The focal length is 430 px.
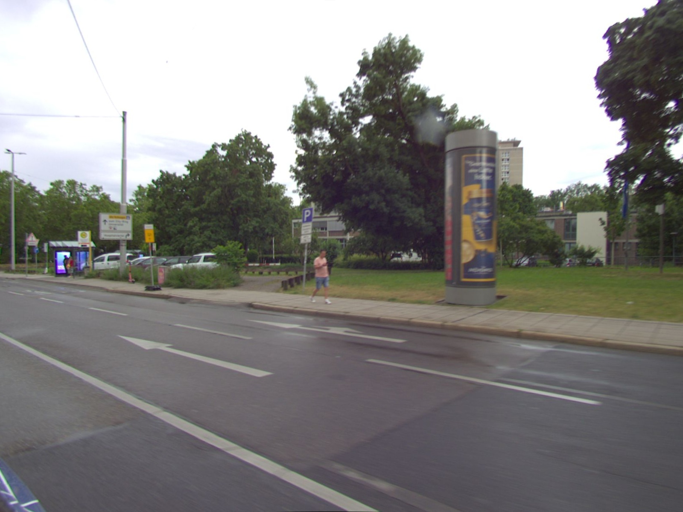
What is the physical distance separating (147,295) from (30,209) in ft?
199

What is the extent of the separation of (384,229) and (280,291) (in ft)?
32.2

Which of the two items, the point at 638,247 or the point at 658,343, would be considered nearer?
the point at 658,343

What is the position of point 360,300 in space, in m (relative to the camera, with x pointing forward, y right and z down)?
(13.60, 0.62, 1.37)

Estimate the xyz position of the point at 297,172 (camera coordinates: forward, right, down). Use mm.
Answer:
(25120, -2607, -4808)

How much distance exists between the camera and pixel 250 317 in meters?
11.5

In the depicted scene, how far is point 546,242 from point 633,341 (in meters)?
30.4

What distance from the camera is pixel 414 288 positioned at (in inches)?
595

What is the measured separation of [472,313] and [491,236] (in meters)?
2.62

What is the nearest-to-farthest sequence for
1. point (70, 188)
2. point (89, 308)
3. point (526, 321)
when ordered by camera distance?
point (526, 321)
point (89, 308)
point (70, 188)

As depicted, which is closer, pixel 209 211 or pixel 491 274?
pixel 491 274

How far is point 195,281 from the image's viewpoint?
20.3m

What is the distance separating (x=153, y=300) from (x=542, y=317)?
48.5ft

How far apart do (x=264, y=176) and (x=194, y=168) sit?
11595mm

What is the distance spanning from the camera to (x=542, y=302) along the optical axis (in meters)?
11.2

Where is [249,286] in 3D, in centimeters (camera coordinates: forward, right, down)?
(2003, -435, 141)

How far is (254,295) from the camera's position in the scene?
54.1 ft

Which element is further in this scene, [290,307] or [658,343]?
[290,307]

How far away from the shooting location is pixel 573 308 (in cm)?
1029

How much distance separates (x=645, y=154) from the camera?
18835 millimetres

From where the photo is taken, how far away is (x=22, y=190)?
66974mm

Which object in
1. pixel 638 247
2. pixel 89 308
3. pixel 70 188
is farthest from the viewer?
pixel 70 188

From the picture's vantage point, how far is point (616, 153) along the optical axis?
20390mm
